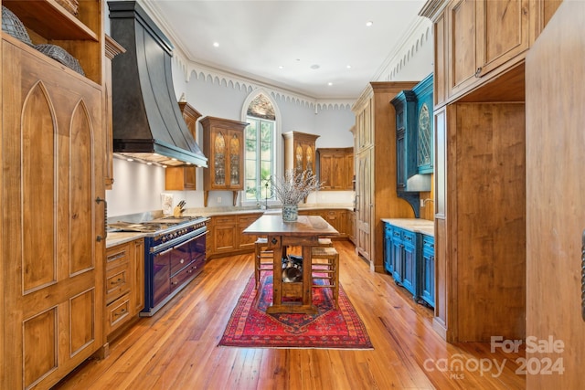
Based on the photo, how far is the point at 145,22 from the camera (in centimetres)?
340

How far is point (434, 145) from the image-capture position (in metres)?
2.75

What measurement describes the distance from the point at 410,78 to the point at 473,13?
3.01 m

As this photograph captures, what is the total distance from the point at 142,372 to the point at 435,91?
3358 millimetres

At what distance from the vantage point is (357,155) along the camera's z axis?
5711 mm

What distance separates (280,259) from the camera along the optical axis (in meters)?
3.07

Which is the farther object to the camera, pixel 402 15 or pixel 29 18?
pixel 402 15

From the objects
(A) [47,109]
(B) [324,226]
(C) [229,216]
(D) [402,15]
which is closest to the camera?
(A) [47,109]

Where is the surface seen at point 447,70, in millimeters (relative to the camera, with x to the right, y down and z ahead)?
(1344, -1078, 2506)

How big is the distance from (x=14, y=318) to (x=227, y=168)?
4.50 metres

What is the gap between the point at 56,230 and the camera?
1.81m

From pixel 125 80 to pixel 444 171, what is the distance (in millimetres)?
3360

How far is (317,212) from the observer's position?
720 centimetres

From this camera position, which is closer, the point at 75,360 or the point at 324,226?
the point at 75,360

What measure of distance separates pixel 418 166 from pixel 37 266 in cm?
421

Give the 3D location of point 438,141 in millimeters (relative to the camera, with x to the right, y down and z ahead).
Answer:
(1339, -495, 2654)

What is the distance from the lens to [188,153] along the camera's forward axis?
3803 mm

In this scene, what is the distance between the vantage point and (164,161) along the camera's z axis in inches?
163

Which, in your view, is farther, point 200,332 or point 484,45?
point 200,332

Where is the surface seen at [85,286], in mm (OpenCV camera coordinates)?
(-1458, 644, 2035)

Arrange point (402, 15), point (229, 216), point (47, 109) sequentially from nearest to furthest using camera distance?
point (47, 109), point (402, 15), point (229, 216)

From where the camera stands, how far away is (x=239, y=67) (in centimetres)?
616

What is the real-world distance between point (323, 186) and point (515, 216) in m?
5.39
